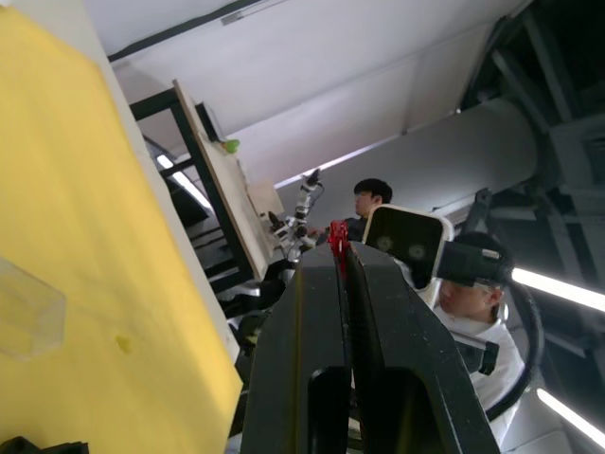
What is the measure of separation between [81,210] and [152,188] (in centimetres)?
26.1

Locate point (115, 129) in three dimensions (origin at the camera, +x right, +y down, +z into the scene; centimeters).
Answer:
(-28.7, -15.0, 56.8)

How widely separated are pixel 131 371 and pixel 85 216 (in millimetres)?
155

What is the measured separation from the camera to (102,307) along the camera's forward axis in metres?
0.328

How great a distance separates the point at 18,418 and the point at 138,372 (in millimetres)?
138

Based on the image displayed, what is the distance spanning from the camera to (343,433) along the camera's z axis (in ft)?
0.211

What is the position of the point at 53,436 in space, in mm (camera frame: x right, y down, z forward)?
(-148, 124, 219)

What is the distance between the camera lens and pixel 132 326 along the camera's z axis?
0.362 metres

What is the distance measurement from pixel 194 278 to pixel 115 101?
327 millimetres

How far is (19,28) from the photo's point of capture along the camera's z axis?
16.02 inches

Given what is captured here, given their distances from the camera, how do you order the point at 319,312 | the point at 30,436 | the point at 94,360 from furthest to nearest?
the point at 94,360
the point at 30,436
the point at 319,312

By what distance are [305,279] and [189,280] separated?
1.843 feet

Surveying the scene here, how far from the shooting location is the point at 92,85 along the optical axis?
54.9 cm

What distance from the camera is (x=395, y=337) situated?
2.43 inches

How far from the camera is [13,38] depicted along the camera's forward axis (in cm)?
38.5

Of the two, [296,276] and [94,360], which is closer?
[296,276]

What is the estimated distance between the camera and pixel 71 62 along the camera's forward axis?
51.4 cm

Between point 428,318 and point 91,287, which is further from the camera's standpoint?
point 91,287

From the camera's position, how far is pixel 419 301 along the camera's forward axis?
0.070 metres

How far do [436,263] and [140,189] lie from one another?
1.579 ft

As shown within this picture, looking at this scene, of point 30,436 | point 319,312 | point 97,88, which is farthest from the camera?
point 97,88

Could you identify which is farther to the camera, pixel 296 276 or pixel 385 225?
pixel 385 225

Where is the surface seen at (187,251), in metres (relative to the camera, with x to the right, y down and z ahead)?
(-0.211, 0.046, 0.686)
